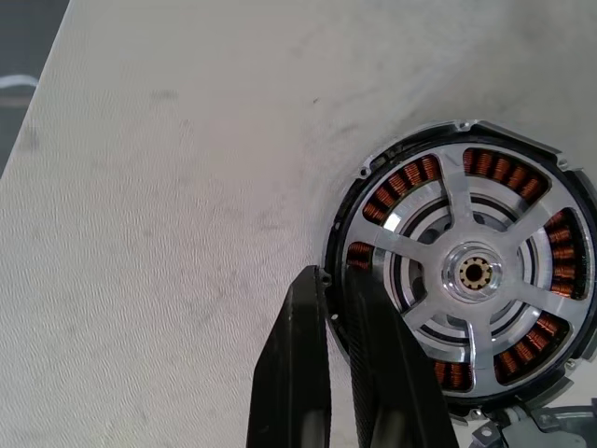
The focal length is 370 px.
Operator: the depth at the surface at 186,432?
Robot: 13.1 centimetres.
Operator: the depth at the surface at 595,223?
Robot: 10.0 centimetres.
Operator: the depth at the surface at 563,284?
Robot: 10.4 centimetres.
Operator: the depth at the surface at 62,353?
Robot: 12.8 centimetres.
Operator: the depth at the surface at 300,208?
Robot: 13.5 centimetres.
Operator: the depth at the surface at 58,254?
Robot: 12.7 centimetres.
